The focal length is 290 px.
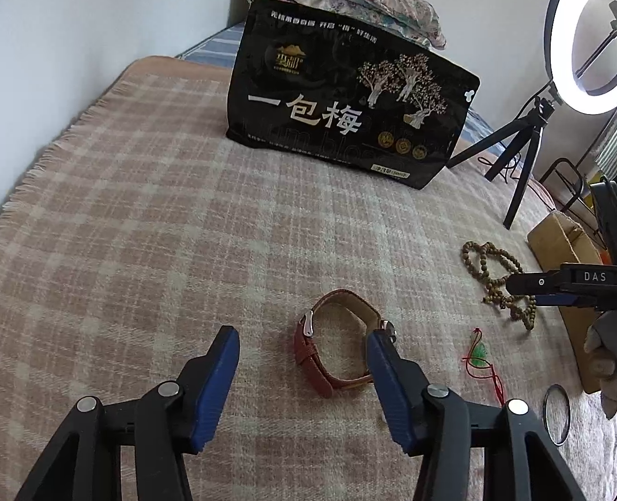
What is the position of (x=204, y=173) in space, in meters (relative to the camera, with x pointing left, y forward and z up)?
(0.088, 0.230, 0.066)

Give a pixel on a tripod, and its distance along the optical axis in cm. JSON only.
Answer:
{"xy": [529, 152], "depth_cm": 30.9}

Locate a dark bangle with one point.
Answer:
[555,412]

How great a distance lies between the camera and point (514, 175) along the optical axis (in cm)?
52.7

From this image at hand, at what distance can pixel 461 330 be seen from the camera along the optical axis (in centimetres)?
20.9

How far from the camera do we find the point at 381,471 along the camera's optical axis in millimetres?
129

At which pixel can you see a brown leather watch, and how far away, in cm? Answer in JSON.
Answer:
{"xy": [337, 340], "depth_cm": 17.4}

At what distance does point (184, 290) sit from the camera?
163 millimetres

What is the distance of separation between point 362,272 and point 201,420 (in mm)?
168

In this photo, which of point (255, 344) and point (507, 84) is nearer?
point (255, 344)

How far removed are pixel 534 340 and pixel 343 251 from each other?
235 mm

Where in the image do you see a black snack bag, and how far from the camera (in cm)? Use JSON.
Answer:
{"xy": [346, 100], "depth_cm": 25.2}

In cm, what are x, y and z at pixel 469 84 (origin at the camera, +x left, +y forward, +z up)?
(-16.6, 22.9, 17.2)

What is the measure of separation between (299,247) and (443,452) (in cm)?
17.4

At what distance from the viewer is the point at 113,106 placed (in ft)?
0.852

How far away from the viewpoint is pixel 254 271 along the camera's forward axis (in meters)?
0.187

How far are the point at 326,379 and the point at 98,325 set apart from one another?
134 millimetres

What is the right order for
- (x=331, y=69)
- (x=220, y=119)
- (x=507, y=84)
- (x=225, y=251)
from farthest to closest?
(x=507, y=84) → (x=220, y=119) → (x=331, y=69) → (x=225, y=251)

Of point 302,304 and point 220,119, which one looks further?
point 220,119

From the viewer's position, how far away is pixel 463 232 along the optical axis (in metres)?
0.296

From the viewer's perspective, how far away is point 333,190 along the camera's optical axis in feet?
0.869
